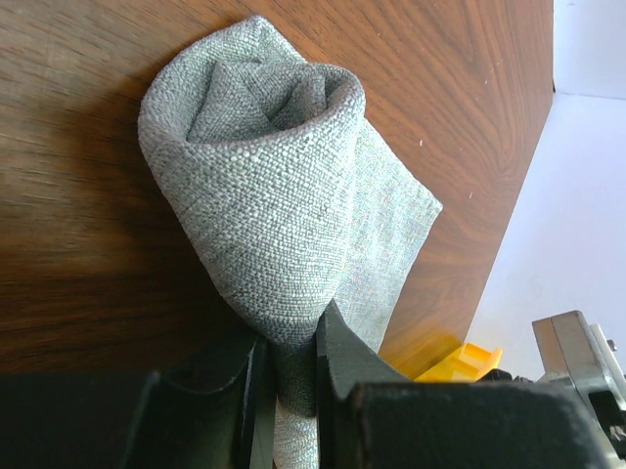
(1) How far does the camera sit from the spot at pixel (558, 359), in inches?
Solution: approximately 6.7 inches
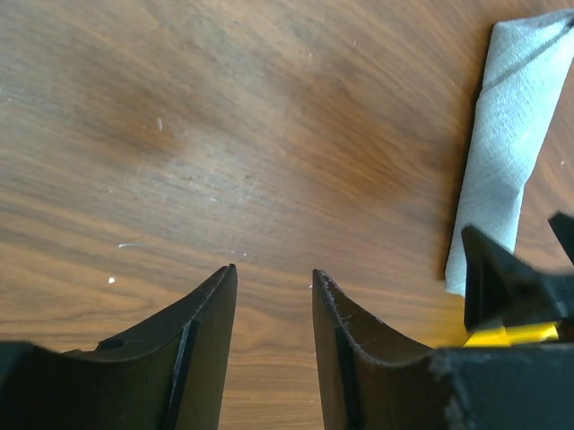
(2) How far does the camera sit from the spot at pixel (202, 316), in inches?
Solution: approximately 3.6 inches
